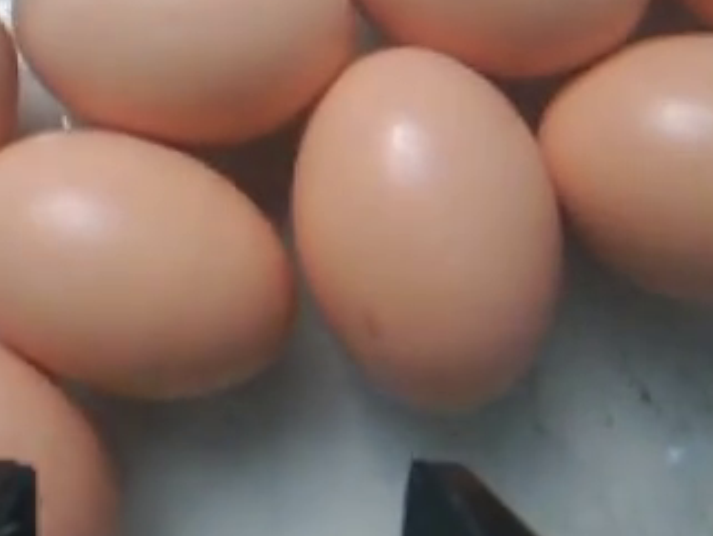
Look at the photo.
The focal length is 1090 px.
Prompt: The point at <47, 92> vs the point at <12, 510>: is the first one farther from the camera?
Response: Yes

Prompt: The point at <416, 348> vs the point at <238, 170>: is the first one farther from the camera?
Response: No

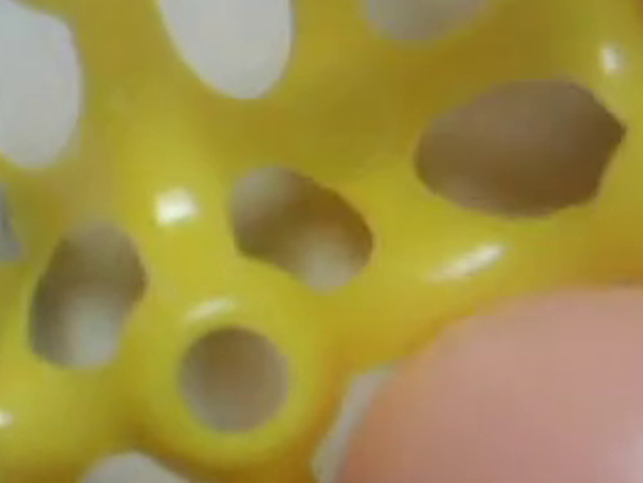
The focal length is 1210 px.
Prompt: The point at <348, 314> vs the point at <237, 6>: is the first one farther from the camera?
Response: No

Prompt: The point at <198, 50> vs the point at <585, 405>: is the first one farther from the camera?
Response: Yes

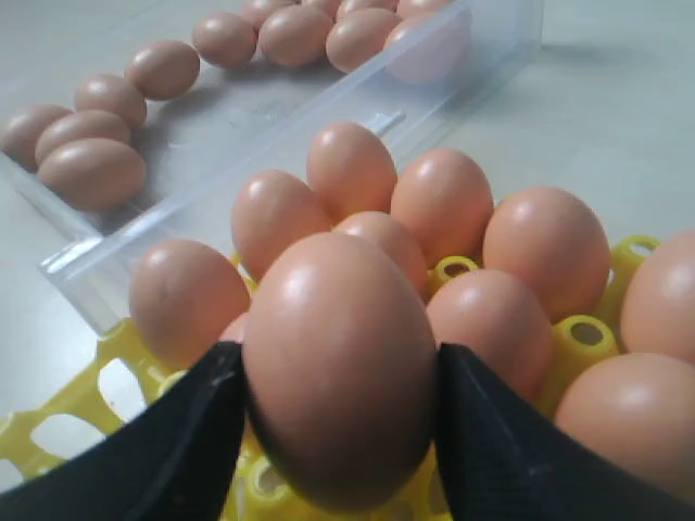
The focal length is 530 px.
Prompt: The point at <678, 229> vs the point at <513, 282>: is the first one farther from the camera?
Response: Yes

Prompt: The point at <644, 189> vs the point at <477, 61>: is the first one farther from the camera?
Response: No

